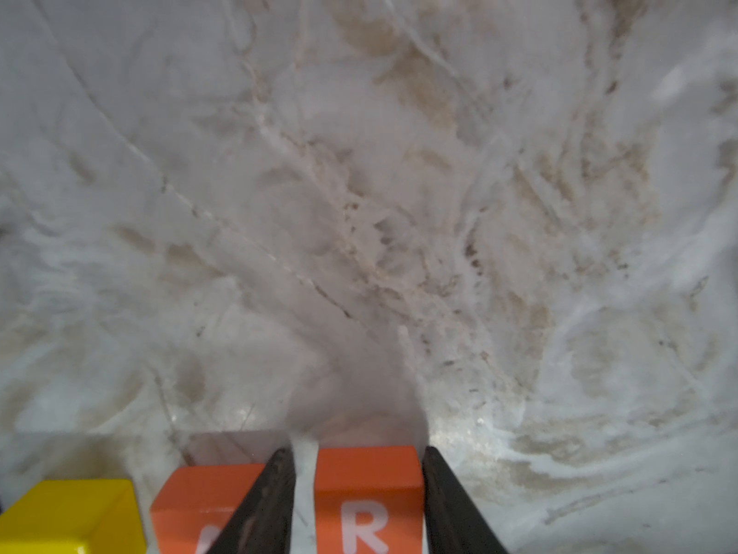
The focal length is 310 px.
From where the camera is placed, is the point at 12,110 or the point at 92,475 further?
the point at 92,475

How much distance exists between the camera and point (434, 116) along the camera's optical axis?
0.075 metres

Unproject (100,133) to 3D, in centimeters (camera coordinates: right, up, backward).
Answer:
(-6.3, 3.1, -7.2)

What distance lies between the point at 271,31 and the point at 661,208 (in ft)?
0.338

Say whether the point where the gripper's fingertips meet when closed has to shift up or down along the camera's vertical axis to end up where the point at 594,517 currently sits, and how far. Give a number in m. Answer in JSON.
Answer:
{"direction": "down", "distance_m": 0.022}

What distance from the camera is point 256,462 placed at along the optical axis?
0.093m

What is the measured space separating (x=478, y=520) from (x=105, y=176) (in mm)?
113

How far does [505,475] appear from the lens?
9.8 cm

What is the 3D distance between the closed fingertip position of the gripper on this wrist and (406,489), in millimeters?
17

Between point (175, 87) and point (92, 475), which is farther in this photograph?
point (92, 475)

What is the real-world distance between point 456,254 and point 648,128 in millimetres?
53

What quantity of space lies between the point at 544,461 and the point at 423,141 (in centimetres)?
9.7

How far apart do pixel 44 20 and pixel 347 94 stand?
0.217 ft

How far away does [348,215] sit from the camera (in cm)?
7.9

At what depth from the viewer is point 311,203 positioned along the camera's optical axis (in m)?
0.078

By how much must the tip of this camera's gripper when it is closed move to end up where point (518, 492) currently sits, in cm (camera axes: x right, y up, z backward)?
(5.1, -1.2, -0.7)

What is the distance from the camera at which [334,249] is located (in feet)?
0.265

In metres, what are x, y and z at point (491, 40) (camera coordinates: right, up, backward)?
(0.027, 0.050, -0.073)

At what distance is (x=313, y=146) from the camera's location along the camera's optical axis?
75mm

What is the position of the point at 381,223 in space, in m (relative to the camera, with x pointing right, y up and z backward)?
(0.003, 0.013, -0.080)

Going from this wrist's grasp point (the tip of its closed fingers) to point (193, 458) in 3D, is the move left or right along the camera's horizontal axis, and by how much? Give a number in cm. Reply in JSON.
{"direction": "left", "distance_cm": 5.1}

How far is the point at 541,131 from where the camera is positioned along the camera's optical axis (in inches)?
3.04

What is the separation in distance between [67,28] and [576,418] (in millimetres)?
160

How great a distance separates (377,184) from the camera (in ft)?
0.256
